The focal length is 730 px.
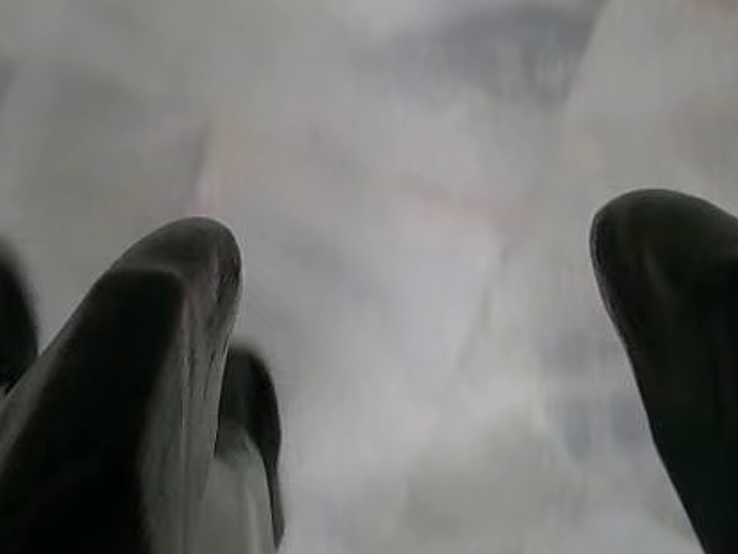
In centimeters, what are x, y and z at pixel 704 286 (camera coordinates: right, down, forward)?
(3.4, 0.1, 7.7)

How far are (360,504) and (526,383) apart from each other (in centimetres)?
17.8

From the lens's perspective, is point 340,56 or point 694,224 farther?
point 340,56

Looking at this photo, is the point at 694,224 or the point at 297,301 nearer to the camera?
the point at 694,224

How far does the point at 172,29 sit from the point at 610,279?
21.58 inches

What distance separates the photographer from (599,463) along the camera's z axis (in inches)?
25.04

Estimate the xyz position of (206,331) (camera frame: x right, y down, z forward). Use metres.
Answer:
(-0.017, 0.006, 0.077)

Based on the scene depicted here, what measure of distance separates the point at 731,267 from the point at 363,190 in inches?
20.59

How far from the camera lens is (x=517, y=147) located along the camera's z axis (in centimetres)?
59.3

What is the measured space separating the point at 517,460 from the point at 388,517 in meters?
0.122

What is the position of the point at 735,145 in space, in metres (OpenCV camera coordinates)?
(0.294, -0.106, 0.598)

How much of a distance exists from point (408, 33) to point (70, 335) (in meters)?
0.549

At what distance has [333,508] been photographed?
2.100 feet

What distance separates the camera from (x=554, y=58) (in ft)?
1.911

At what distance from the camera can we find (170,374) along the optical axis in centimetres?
6.5

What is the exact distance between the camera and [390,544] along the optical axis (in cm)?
64.6

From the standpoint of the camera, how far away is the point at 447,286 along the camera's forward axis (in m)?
0.612

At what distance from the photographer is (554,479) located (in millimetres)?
638

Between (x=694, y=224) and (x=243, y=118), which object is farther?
(x=243, y=118)

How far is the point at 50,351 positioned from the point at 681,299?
6.6 centimetres

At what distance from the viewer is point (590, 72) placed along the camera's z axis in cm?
58.5
